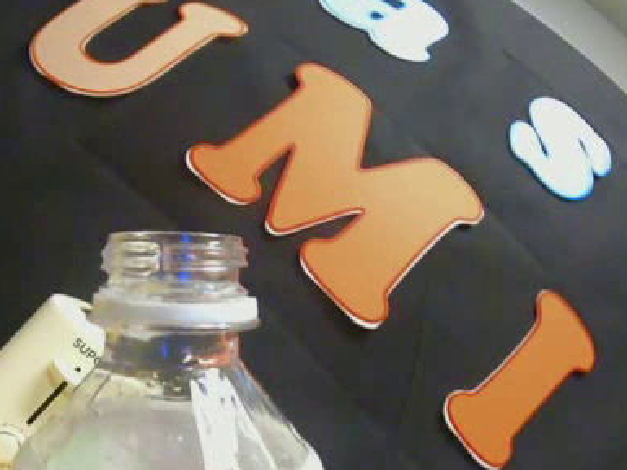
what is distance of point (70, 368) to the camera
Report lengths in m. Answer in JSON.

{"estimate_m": 0.296}

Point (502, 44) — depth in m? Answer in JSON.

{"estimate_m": 0.852}

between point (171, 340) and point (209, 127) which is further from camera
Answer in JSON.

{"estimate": "point (209, 127)"}

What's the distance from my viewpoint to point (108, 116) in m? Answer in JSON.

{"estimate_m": 0.628}

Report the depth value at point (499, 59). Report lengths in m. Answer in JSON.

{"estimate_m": 0.827}

